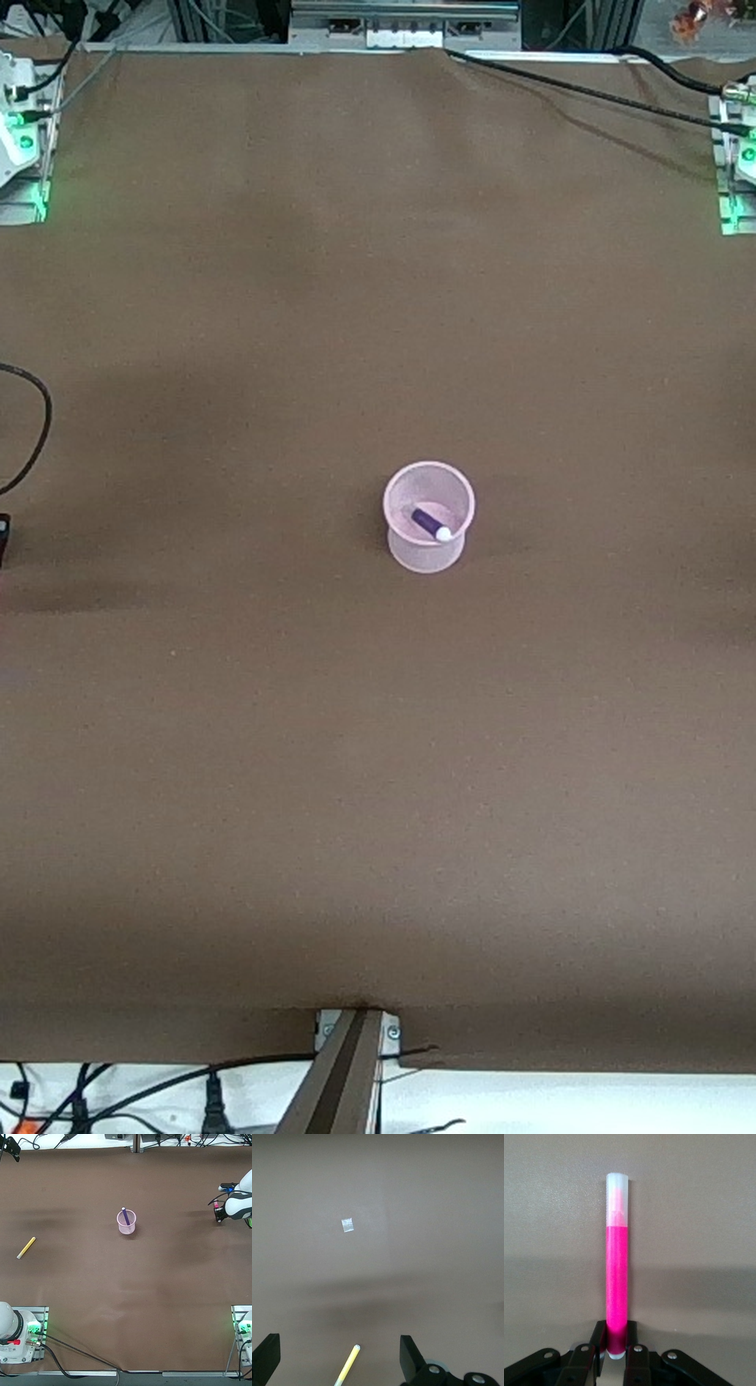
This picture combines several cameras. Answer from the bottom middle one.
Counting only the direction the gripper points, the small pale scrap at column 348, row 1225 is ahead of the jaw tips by 330 mm.
